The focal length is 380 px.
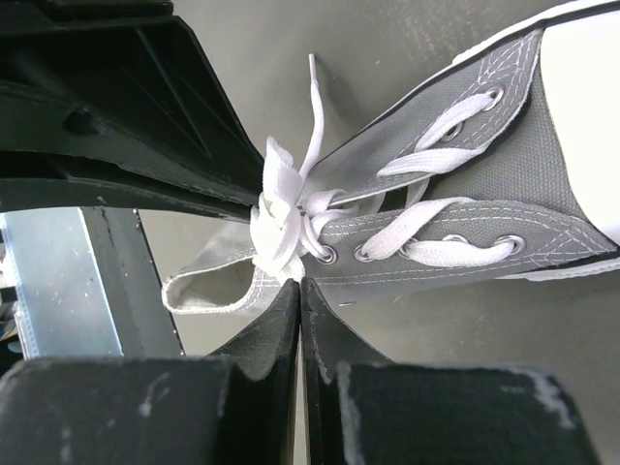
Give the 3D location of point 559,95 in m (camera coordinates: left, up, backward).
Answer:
(-0.074, 0.041, -0.111)

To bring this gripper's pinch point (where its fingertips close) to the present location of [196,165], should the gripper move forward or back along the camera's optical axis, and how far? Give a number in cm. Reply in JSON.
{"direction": "back", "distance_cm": 2.0}

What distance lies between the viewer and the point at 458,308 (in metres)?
0.181

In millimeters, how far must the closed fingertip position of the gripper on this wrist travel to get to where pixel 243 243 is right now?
65

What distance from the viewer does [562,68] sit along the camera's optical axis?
0.111 metres

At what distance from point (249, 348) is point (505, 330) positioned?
0.440ft

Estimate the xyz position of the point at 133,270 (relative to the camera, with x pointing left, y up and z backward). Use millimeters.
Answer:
(184, -36, -392)

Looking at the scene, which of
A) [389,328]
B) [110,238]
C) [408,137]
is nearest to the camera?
[408,137]

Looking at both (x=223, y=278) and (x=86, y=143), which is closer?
(x=86, y=143)

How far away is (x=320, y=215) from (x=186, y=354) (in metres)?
0.265

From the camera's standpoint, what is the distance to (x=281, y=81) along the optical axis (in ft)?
0.775

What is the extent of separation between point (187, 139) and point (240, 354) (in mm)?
85

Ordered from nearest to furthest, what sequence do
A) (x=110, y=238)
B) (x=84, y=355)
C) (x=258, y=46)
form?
(x=258, y=46) < (x=110, y=238) < (x=84, y=355)

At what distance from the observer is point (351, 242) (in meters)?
0.143

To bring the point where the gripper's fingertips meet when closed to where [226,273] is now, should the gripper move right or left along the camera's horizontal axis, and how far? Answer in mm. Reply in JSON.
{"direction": "left", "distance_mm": 42}

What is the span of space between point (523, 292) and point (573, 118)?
81 mm

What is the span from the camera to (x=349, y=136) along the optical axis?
0.685 feet

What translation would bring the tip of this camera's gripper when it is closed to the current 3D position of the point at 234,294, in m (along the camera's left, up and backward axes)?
(0.037, -0.012, -0.058)

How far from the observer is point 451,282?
0.139 metres

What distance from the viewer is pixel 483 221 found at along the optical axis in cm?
12.0

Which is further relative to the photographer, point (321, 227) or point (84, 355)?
point (84, 355)

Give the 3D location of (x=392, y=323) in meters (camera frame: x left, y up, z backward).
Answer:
(-0.045, -0.047, -0.205)

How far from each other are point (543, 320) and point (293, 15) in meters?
0.210

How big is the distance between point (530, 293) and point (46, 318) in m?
0.687

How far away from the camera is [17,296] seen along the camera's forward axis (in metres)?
0.696

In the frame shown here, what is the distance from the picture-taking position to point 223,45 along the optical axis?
0.267m
